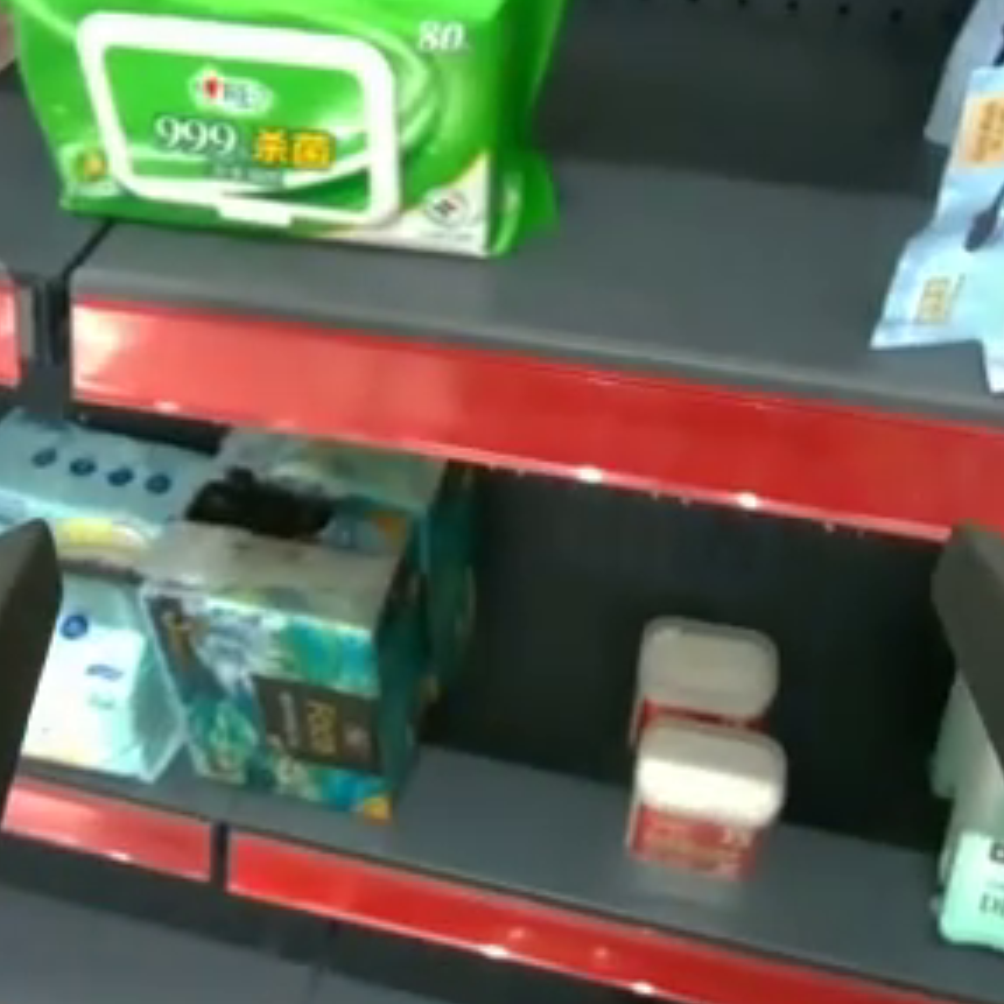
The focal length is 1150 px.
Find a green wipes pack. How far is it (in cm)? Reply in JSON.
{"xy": [292, 92], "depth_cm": 38.7}
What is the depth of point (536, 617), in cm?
80.2
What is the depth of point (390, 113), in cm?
38.8
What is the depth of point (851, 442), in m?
0.379
